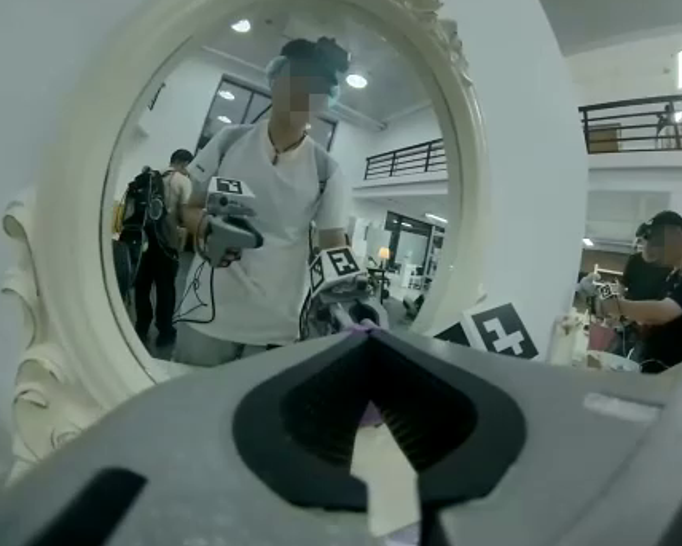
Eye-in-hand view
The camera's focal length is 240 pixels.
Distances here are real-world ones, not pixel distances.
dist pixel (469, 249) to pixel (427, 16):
367 mm
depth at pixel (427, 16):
197 mm
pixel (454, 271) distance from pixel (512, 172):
256 mm
